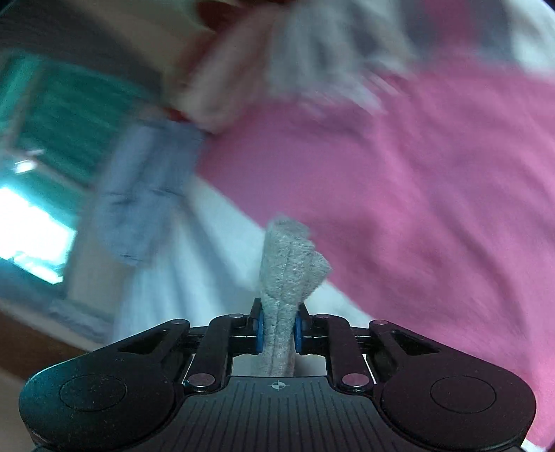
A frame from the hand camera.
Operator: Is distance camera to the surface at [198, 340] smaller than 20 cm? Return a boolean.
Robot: True
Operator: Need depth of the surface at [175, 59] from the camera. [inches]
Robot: 52.8 in.
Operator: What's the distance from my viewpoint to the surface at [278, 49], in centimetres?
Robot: 44.9 cm.
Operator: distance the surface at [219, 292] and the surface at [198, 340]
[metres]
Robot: 0.246 m.
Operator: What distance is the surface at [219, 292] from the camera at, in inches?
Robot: 12.5 in.
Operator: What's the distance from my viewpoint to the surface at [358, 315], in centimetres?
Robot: 15.7 cm.
